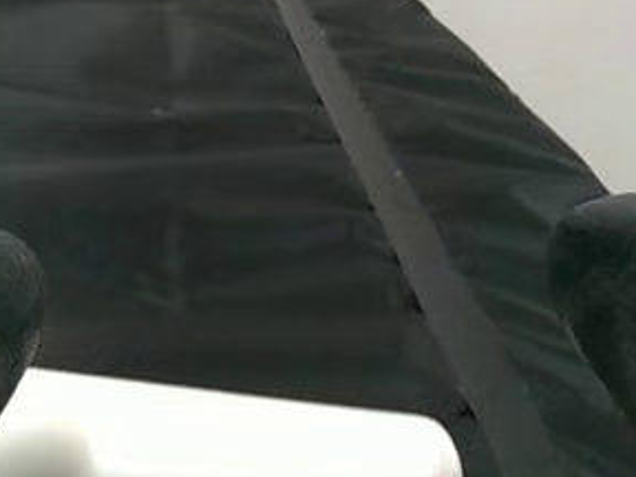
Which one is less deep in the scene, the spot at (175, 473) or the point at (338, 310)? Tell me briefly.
The spot at (175, 473) is closest.

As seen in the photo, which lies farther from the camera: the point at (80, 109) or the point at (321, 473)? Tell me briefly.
The more distant is the point at (80, 109).

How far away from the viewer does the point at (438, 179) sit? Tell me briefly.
The camera is 13.3 inches from the point at (438, 179).

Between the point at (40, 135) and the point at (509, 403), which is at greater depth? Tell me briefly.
The point at (40, 135), it's more distant.

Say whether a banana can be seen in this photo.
No, there is no banana in the photo.

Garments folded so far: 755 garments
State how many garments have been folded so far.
755 garments

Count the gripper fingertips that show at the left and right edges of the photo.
There are two fingertips, one at each side.

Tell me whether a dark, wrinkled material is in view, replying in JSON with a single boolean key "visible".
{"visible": true}

